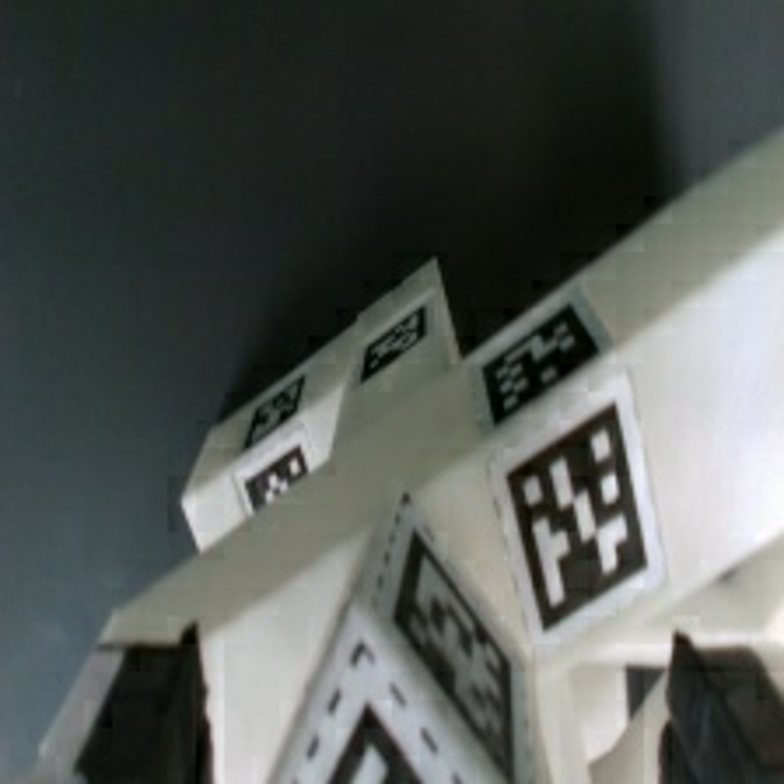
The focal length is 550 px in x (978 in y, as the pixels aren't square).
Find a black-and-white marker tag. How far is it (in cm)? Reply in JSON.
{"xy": [575, 505], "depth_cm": 9.9}
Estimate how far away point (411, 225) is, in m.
0.191
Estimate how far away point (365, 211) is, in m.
0.190
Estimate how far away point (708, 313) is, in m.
0.092
